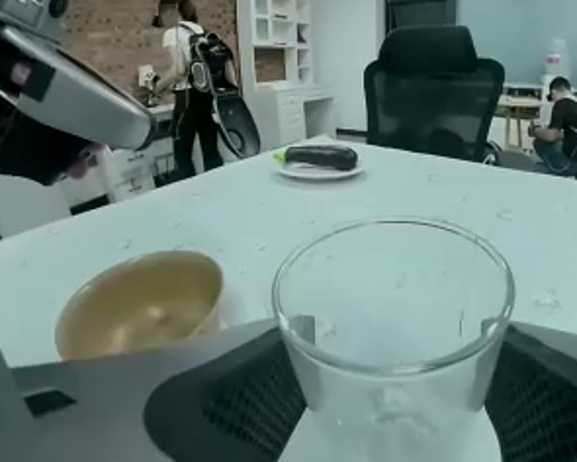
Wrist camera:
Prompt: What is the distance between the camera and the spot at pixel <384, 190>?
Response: I'd say 0.42 m.

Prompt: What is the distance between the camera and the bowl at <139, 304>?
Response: I'd say 0.25 m.

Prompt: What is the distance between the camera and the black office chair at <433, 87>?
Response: I'd say 0.83 m.

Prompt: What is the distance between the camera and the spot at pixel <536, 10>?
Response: I'd say 1.84 m.

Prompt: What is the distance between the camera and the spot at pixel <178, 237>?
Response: I'd say 0.39 m.

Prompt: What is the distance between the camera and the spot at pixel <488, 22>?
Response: I'd say 2.28 m.

